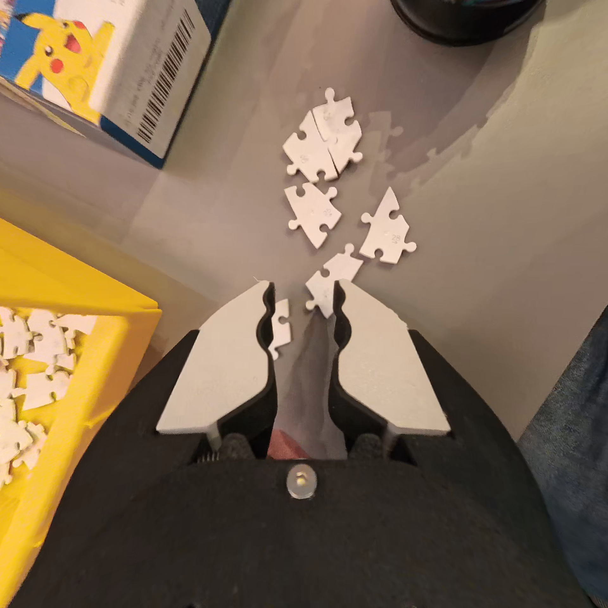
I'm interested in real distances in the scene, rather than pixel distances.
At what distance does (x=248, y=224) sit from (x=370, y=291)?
8.9 centimetres

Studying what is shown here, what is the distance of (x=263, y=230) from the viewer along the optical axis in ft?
0.534

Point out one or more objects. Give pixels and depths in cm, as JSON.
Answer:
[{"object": "grey table", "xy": [493, 230], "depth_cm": 14.9}, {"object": "blue puzzle box", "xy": [98, 66], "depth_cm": 11.5}]

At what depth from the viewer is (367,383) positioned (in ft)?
0.238

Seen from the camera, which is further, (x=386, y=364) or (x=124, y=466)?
(x=386, y=364)

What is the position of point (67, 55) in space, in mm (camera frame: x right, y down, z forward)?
(-107, -113, 116)

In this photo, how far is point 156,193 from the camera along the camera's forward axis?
0.549ft

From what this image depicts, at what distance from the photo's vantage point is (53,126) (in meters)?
0.170

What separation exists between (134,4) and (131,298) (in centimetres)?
13.6

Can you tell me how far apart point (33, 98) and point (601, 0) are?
0.990ft

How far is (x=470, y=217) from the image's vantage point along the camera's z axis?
0.493ft

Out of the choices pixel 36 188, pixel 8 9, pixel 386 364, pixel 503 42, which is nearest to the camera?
pixel 386 364

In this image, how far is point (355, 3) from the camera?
0.148 metres

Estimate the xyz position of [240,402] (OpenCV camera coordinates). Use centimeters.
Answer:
(-1.7, 2.6, 6.7)

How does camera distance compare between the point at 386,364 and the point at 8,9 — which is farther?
the point at 8,9

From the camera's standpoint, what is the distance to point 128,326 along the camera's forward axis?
0.123 m

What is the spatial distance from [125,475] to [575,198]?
0.232 m

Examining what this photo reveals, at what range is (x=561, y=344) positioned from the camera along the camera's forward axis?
0.150m
